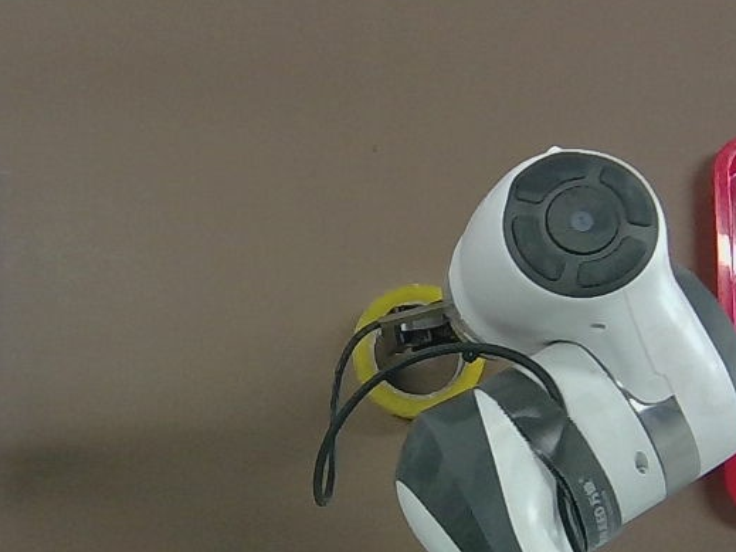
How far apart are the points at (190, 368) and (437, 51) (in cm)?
36.4
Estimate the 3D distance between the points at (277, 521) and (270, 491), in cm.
2.7
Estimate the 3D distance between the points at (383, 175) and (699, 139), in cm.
28.8
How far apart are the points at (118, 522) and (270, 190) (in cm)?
32.3
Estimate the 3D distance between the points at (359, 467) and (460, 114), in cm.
33.2
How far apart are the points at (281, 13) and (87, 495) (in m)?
0.468
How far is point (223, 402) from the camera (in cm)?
85.3
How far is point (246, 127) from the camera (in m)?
0.882
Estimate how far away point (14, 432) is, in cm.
85.0
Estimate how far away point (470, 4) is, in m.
0.890
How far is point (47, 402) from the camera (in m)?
0.851
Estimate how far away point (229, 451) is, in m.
0.846
